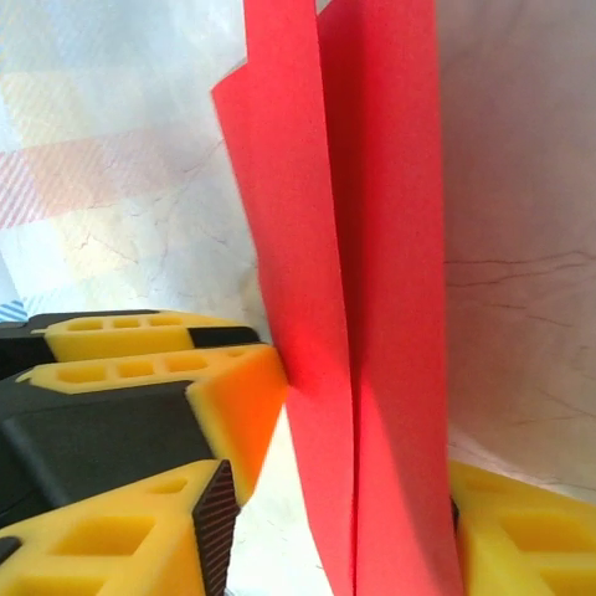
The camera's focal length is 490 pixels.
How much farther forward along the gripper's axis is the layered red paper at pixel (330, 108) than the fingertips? The fingertips would come level with the layered red paper at pixel (330, 108) after a forward move of 1.2 inches.
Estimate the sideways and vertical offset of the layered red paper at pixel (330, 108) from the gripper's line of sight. The end effector points straight at the layered red paper at pixel (330, 108) after shifting 0.0 inches right and 2.5 inches up.
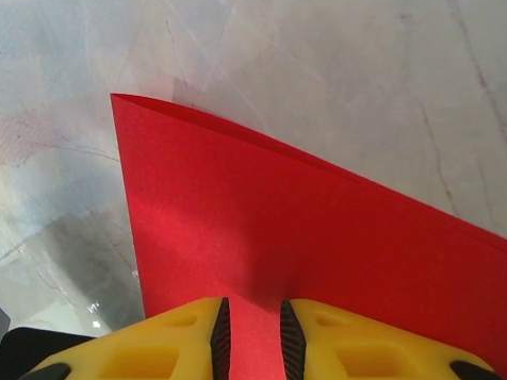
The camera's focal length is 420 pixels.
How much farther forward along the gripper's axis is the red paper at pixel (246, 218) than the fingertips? The fingertips would come level with the red paper at pixel (246, 218) after a forward move of 0.2 inches.
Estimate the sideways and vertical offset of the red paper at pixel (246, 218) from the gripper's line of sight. The end effector points straight at the red paper at pixel (246, 218) after shifting 0.1 inches left and 0.9 inches up.
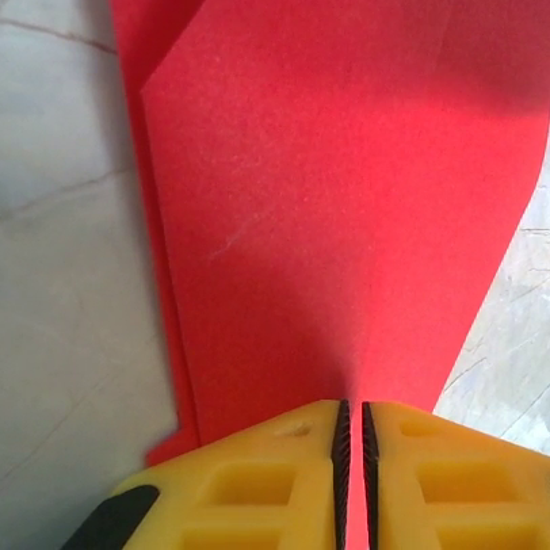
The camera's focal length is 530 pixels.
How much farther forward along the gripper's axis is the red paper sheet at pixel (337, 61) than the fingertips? The fingertips would come level with the red paper sheet at pixel (337, 61) after a forward move of 0.2 inches.
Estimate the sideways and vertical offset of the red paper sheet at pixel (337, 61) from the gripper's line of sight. The end effector points straight at the red paper sheet at pixel (337, 61) after shifting 0.1 inches left and 2.4 inches up.
